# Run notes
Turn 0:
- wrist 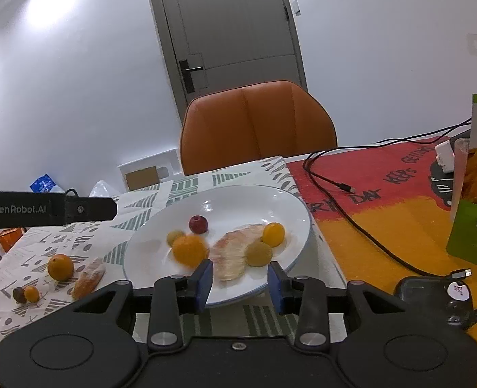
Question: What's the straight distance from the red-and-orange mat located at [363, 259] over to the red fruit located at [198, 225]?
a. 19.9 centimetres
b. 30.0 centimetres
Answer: a.

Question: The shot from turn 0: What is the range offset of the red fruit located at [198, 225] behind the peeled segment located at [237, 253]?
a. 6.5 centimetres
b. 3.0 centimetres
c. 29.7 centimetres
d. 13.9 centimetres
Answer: a.

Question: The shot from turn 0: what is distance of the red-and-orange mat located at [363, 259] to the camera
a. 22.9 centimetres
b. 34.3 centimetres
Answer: a.

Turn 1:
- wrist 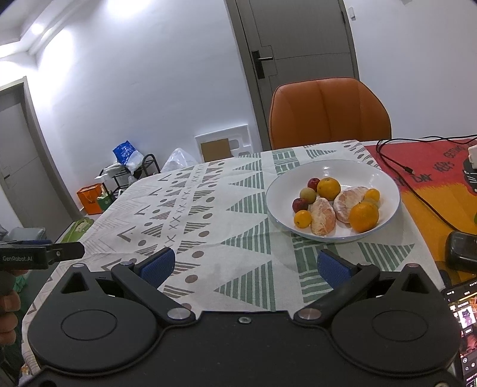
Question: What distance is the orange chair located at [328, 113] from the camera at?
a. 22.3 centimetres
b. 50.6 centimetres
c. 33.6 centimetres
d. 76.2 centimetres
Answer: d.

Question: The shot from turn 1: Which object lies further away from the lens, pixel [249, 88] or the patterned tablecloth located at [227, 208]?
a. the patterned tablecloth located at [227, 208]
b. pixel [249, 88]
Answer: b.

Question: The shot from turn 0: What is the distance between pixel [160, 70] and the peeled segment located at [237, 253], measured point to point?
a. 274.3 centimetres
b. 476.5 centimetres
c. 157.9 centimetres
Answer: c.

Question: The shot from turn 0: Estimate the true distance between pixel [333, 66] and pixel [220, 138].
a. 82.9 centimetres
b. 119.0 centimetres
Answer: a.

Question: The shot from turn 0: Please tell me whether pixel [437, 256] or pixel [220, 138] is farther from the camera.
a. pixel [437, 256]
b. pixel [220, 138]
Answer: b.

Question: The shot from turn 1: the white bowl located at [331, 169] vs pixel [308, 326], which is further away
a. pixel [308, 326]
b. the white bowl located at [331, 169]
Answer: b.

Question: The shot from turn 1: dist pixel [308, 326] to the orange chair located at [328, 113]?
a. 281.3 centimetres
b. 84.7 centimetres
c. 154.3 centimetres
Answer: b.

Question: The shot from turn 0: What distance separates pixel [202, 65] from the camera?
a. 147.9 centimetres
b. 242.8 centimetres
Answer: a.

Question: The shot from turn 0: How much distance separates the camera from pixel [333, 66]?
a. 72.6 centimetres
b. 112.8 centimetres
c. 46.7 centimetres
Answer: b.

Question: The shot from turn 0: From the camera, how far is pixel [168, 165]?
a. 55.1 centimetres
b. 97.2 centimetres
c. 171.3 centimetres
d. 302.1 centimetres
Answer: c.

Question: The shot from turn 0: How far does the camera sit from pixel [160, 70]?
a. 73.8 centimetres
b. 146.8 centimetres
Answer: b.

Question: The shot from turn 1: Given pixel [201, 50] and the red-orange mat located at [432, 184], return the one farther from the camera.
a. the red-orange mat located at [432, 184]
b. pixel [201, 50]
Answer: b.

